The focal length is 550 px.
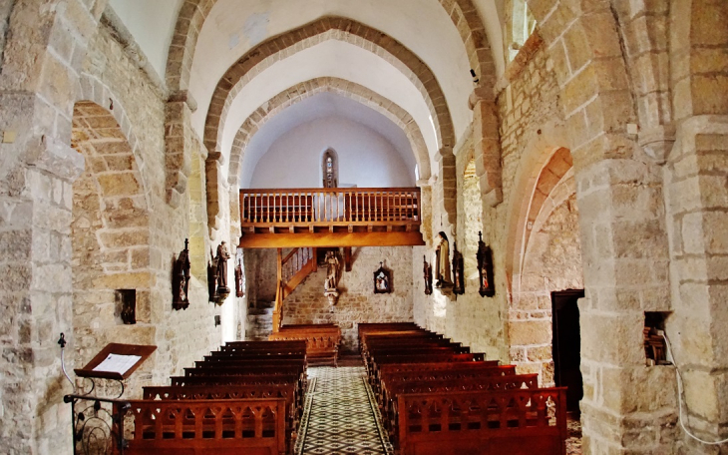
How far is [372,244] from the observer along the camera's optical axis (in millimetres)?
13836

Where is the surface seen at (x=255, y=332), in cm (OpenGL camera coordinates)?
(-335, -326, -1708)

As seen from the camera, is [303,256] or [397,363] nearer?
[397,363]

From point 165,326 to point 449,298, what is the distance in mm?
5999

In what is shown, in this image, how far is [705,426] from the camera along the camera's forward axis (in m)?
3.85

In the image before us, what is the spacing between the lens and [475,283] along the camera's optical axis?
31.0 ft

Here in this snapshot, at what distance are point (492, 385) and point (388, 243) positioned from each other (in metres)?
8.18

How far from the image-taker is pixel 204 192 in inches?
420

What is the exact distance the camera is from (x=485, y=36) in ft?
26.1

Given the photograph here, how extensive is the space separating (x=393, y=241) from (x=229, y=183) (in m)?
4.29

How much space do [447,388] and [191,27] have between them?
589 centimetres

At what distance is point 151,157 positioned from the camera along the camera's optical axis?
22.9ft

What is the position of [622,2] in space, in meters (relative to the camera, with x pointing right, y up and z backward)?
(2.02, 1.76, -4.31)

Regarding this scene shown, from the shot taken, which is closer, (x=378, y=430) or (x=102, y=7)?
(x=102, y=7)

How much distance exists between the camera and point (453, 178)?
11.1 m

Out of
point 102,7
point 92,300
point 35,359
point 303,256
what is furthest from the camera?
point 303,256

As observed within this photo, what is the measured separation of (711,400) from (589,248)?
1339 mm

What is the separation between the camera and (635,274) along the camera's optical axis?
4152 millimetres

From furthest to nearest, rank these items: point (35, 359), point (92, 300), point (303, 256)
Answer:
1. point (303, 256)
2. point (92, 300)
3. point (35, 359)

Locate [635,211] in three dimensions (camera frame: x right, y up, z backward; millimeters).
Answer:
(2061, 125, -4184)

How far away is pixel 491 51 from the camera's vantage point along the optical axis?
7.93m

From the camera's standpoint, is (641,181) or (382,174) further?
(382,174)

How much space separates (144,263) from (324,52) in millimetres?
7529
